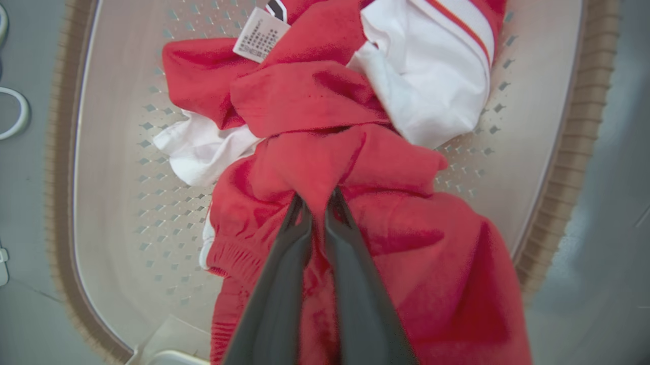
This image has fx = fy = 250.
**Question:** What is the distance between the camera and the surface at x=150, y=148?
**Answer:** 17.8 cm.

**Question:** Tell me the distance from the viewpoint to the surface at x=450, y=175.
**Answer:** 16.1 cm.

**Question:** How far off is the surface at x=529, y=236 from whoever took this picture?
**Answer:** 9.7 cm.

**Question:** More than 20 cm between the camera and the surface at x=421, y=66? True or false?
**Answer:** False.

